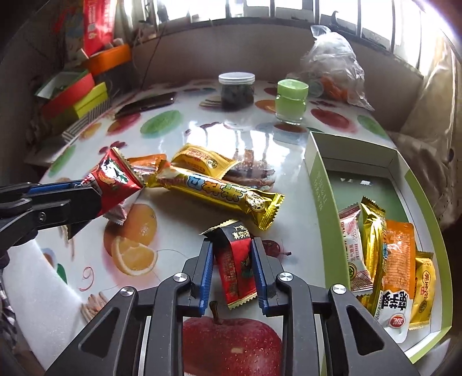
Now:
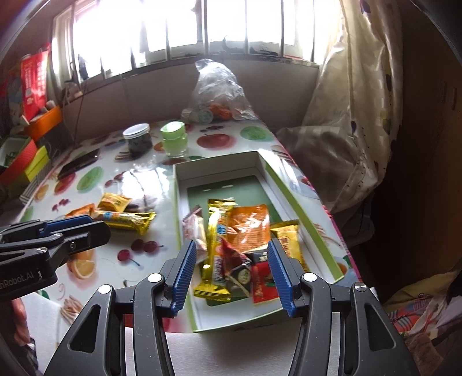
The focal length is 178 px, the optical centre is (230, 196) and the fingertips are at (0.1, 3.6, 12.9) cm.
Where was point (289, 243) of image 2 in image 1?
[429, 281]
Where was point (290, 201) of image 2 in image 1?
[429, 227]
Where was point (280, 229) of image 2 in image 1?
[423, 261]
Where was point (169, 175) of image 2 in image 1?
[285, 143]
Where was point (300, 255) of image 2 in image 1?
[432, 299]
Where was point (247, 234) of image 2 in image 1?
[397, 260]
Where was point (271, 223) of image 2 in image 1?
[415, 251]
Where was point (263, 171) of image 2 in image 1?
[398, 177]
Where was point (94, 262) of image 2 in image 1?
[154, 252]
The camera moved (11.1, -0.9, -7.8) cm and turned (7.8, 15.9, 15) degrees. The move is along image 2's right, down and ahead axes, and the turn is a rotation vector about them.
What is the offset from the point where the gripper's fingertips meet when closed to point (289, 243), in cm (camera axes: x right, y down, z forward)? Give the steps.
Match in image 1: (429, 281)
Lens distortion: too large to triangulate
Depth ~ 18.4 cm
Right of the camera ~ 6.5 cm
Down from the camera ~ 5.1 cm
From the fingertips = (right, down, depth) - fingertips = (6.5, 5.1, 18.4) - (0.1, 3.6, 12.9) = (6.4, 1.5, 5.5) cm
Between the fingers? no
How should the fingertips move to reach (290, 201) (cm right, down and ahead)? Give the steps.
Match in image 1: (429, 227)
Lens distortion: too large to triangulate
Depth ~ 22.8 cm
Right of the camera ~ 8.1 cm
Down from the camera ~ 0.6 cm
From the fingertips = (right, down, depth) - fingertips = (8.1, 0.6, 22.8) - (0.1, 3.6, 12.9) = (8.0, -3.0, 9.9) cm
Between the fingers? no
